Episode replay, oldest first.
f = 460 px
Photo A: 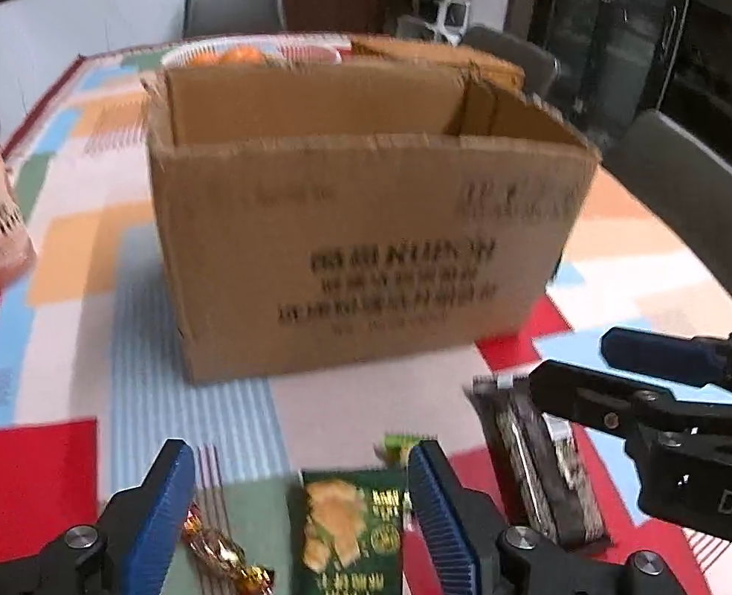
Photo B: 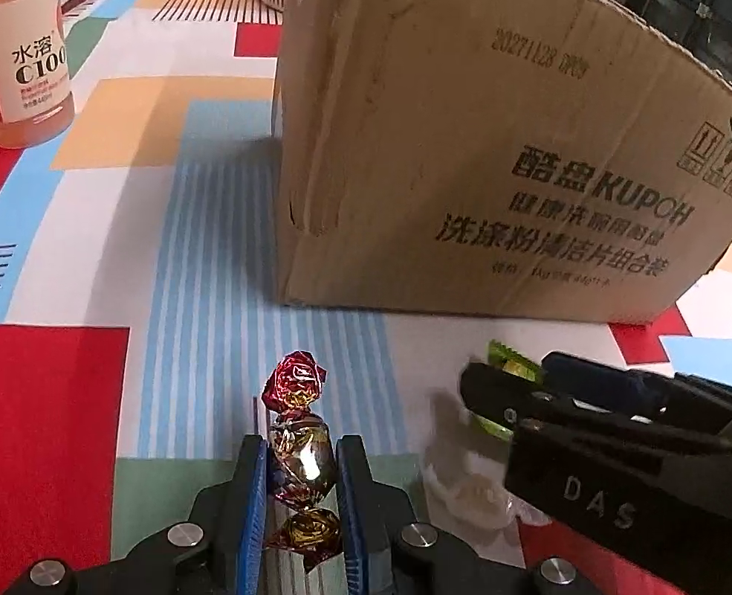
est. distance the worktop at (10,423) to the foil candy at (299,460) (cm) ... 12
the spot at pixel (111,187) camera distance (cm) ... 21
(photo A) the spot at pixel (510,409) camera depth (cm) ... 26
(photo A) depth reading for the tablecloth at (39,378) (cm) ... 24
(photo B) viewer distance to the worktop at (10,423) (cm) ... 13
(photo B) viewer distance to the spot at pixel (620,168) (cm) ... 14
